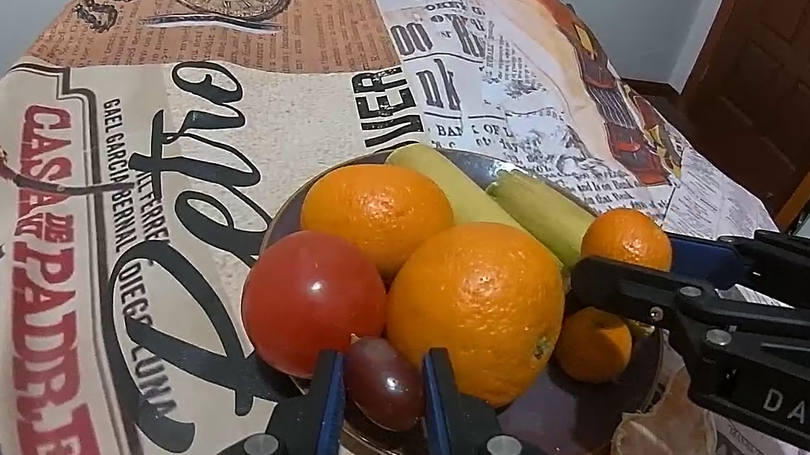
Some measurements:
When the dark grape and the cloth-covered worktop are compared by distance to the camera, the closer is the dark grape.
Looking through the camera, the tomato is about 12.7 cm away.
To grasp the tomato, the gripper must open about 4.6 cm.
